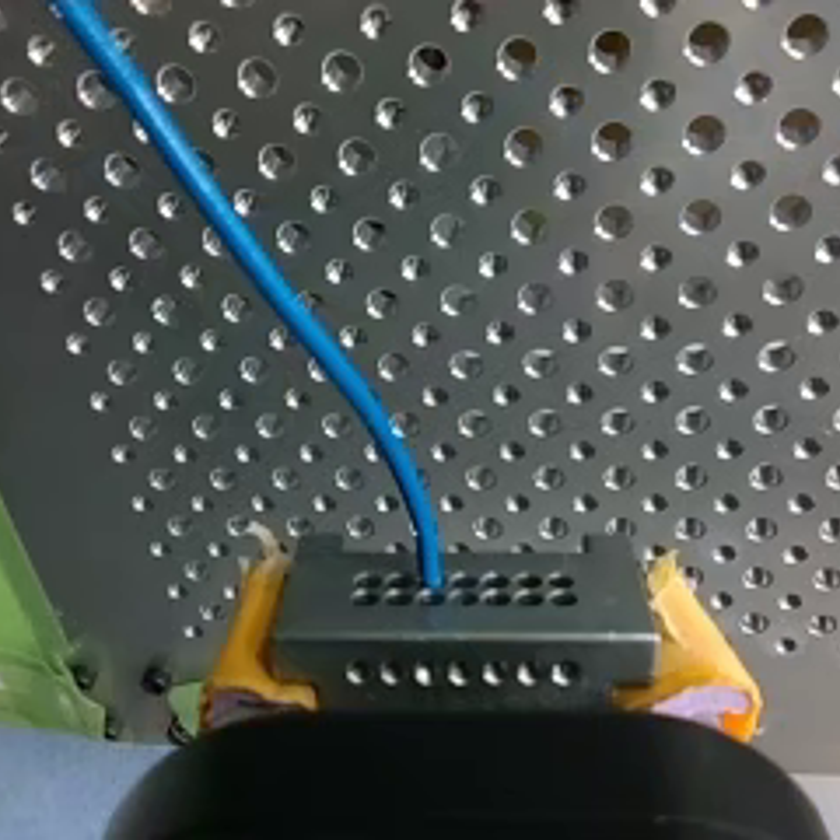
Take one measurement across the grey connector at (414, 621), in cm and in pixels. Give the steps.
Actual size ≈ 4.0 cm
Edge pixels: (274, 620), (652, 624)
Size in pixels = √((652 - 274)² + (624 - 620)²) = 378 px
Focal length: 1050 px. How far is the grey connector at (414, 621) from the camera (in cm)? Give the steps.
Depth = focal length · actual size / size in pixels = 1050 · 4.0 / 378 = 11.1 cm
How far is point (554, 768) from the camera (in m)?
0.08
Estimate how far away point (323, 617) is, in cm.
11.4
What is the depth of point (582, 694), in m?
0.11
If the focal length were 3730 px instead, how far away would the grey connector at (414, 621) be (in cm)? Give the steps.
Depth = focal length · actual size / size in pixels = 3730 · 4.0 / 378 = 39.5 cm
